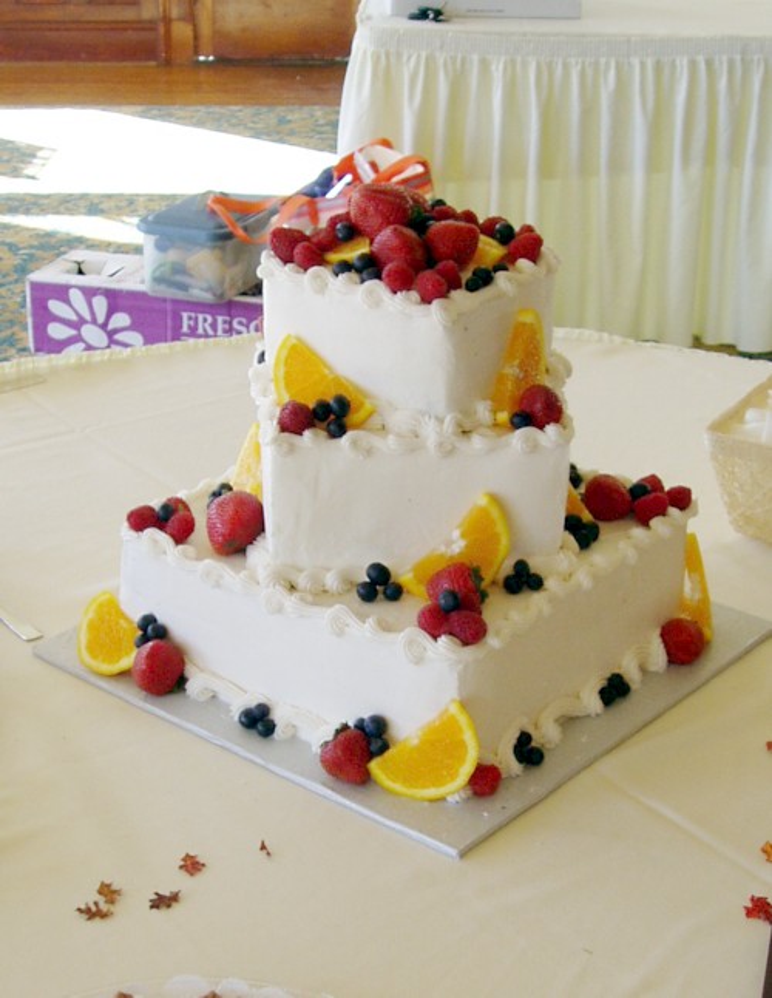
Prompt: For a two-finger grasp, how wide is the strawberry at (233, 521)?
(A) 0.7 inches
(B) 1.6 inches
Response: B

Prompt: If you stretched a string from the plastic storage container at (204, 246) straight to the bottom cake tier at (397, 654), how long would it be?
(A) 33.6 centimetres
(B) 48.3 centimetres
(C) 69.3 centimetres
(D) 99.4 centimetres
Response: D

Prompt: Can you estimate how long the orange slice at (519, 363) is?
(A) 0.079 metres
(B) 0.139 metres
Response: A

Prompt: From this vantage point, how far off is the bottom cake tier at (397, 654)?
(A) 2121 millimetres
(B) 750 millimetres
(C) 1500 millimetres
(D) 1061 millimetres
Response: C

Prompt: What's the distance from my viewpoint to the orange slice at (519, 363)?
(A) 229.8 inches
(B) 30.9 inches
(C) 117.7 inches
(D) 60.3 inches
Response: D

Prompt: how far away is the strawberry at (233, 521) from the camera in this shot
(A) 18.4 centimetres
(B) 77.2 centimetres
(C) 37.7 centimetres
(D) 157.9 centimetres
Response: D

